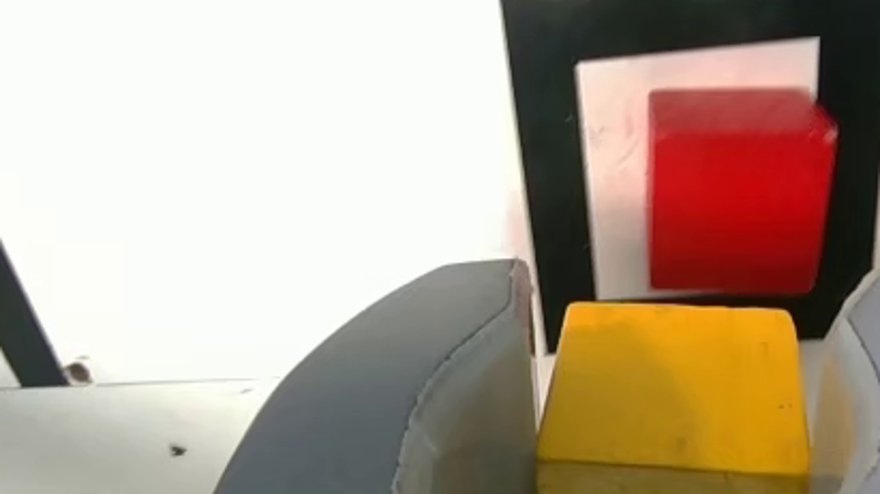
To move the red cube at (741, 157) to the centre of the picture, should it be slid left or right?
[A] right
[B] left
[B] left
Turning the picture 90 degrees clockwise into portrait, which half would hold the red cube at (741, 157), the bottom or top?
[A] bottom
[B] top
[A] bottom
